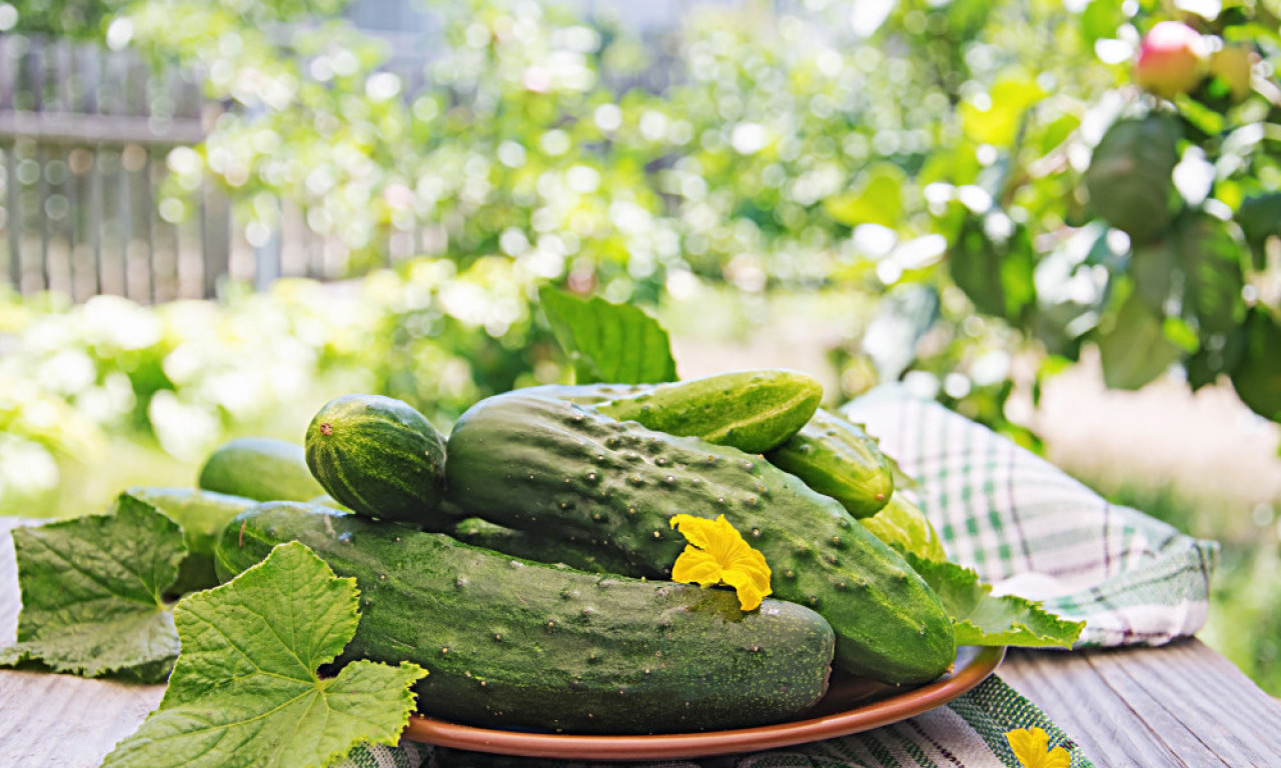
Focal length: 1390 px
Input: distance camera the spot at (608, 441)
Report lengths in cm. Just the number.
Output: 40.3
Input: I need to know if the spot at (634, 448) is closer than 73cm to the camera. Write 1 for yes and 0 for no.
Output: 1
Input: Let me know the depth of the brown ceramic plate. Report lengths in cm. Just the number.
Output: 35.8
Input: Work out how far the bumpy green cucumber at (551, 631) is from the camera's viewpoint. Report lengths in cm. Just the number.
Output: 36.6
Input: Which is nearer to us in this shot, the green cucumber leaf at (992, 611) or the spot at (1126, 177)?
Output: green cucumber leaf at (992, 611)
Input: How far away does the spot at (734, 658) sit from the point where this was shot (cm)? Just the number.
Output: 36.0
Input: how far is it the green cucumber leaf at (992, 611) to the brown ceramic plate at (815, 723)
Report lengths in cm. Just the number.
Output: 8.0
